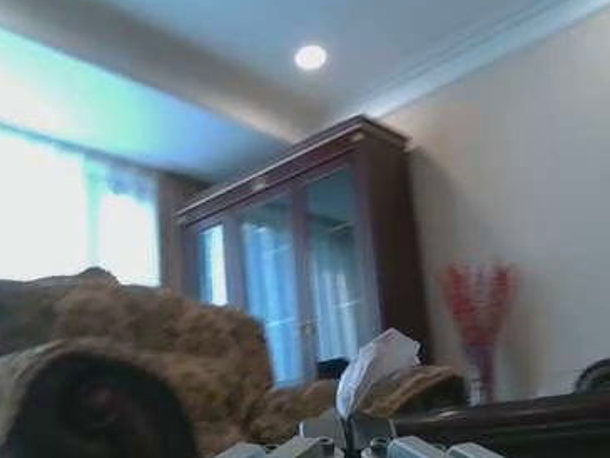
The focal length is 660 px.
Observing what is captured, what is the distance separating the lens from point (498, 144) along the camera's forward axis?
325.0 centimetres

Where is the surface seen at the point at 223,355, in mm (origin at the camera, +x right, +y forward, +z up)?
(-245, 1942, -380)

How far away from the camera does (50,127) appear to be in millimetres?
3786

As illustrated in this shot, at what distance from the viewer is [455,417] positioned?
0.697 metres

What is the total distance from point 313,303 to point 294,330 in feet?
0.607

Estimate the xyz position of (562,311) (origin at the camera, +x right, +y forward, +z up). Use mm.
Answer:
(1134, 2844, -366)

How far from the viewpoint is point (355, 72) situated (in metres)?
3.788

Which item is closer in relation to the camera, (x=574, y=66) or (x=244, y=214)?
(x=574, y=66)

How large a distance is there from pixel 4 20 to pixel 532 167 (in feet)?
8.018

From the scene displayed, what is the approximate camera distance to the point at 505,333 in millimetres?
3003

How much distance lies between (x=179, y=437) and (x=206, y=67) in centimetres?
284.3

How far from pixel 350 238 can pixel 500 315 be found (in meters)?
0.825

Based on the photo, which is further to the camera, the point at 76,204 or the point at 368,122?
the point at 76,204

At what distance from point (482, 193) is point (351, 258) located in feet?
2.367

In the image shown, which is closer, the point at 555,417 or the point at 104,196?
the point at 555,417

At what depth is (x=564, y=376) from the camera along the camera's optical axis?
277.1 cm

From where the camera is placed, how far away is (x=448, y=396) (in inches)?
63.25

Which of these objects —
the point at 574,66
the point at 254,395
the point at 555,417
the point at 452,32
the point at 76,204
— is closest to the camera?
the point at 555,417

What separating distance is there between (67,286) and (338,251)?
181.9 centimetres

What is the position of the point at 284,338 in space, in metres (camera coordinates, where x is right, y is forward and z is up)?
(-0.106, 3.462, -0.588)

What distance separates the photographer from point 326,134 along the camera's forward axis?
3422 mm

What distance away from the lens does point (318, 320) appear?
332.7 cm

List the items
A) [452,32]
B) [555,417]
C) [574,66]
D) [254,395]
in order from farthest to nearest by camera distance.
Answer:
[452,32], [574,66], [254,395], [555,417]
